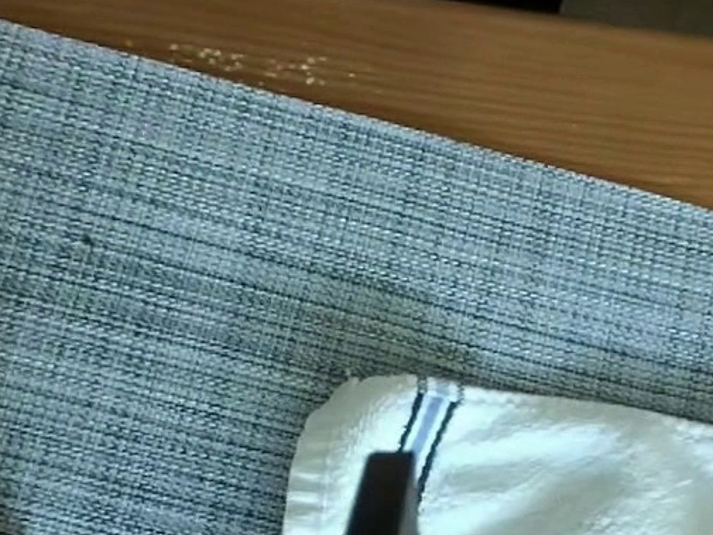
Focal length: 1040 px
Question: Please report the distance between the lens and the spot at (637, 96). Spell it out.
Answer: forty-one centimetres

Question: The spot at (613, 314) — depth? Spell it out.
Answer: thirty-nine centimetres

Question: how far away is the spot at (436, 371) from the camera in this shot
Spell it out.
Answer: thirty-eight centimetres

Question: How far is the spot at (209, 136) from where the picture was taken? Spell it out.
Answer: forty-one centimetres

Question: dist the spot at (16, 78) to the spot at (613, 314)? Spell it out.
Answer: twenty-four centimetres

